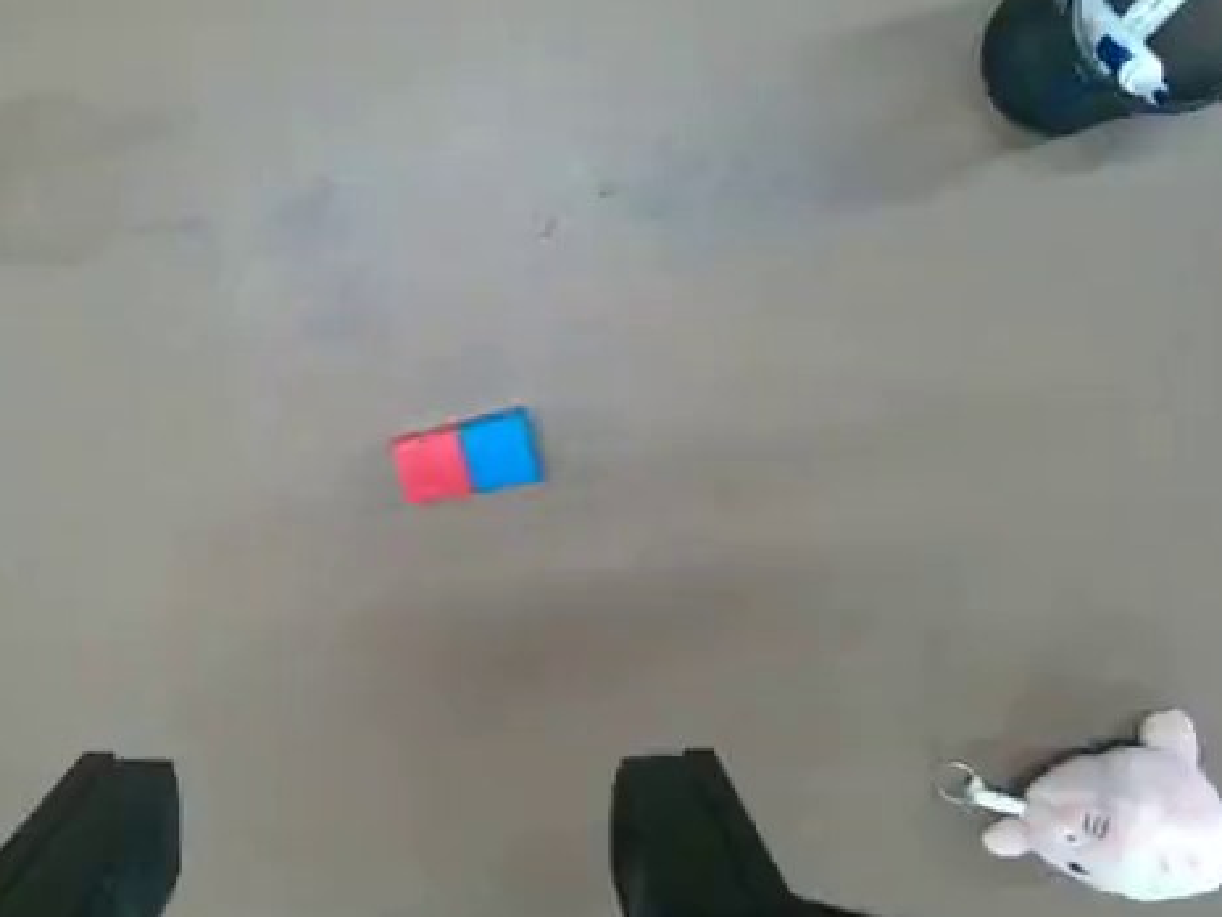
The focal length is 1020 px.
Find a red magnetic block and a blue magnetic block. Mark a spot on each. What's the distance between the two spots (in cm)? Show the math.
Red magnetic block: pixel (427, 459), depth ≈ 52.6 cm
Blue magnetic block: pixel (499, 441), depth ≈ 52.1 cm
Gap across the image ≈ 3.8 cm
Depth gap = 52.6 - 52.1 = 0.5 cm
Distance = √(gap across the image² + depth gap²) = √(3.8² + 0.5²) = 3.8 cm
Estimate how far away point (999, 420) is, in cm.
54.0
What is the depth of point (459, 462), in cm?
52.4
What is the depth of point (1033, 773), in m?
0.568
